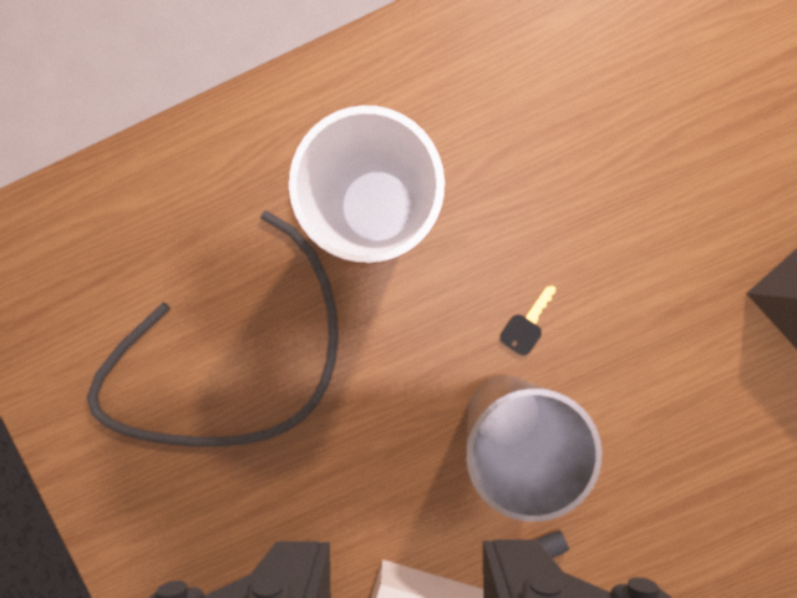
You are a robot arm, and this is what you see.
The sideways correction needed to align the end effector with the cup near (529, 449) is 8 cm to the right.
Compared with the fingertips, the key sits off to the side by 8 cm to the right.
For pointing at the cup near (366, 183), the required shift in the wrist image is up.
